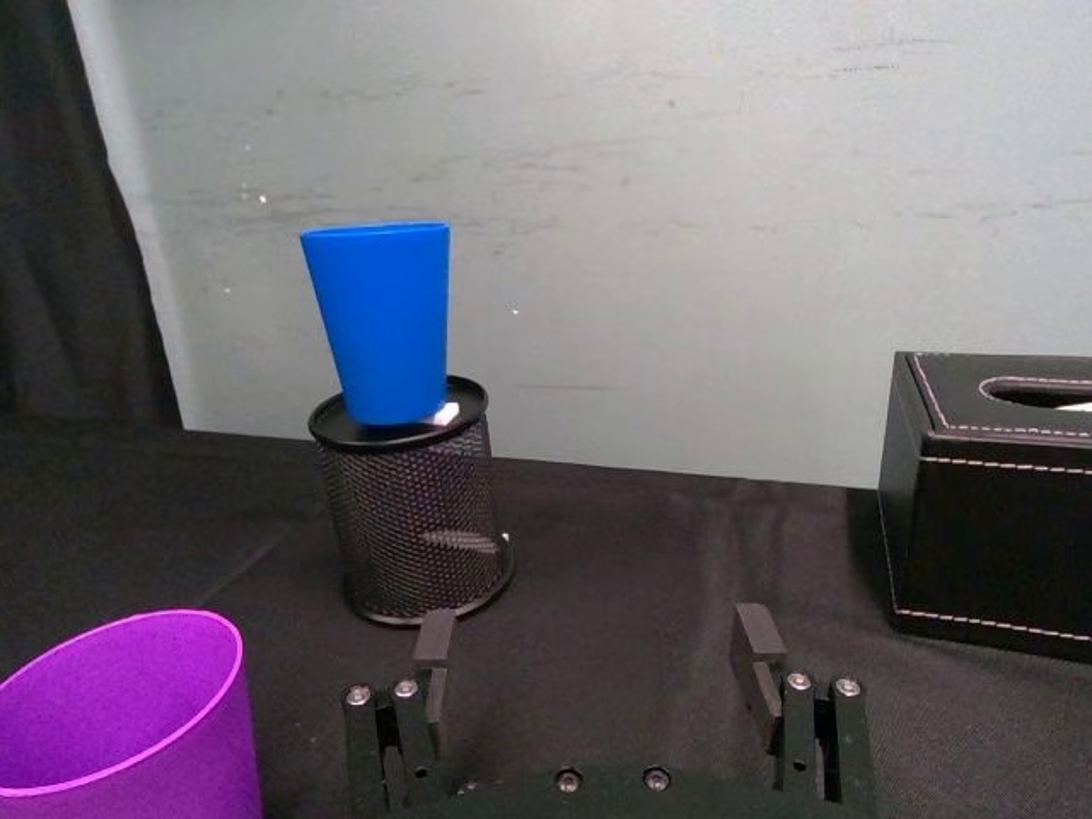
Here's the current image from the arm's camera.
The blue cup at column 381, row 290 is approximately five centimetres in width.
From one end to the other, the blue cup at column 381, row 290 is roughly eight centimetres.
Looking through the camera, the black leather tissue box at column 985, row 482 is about twenty-six centimetres away.
